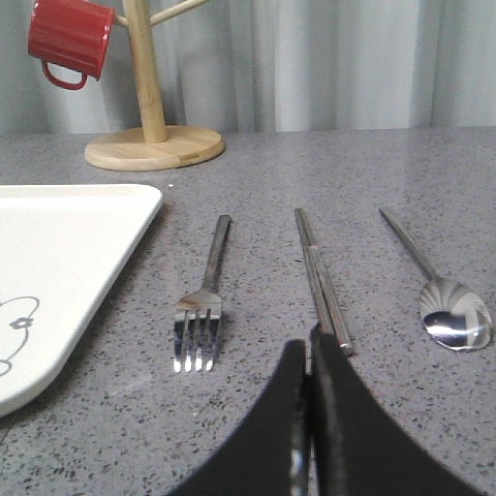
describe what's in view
A fork, a pair of metal chopsticks and a spoon lie on a speckled grey counter beside a white tray, with a red mug hanging on a wooden stand behind.
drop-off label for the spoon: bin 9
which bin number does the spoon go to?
The spoon goes to bin 9.
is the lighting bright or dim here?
Fairly bright and even
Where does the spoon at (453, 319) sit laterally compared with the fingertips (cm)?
right by 7.4 cm
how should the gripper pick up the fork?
Grip it across the middle of the handle and lift gently.
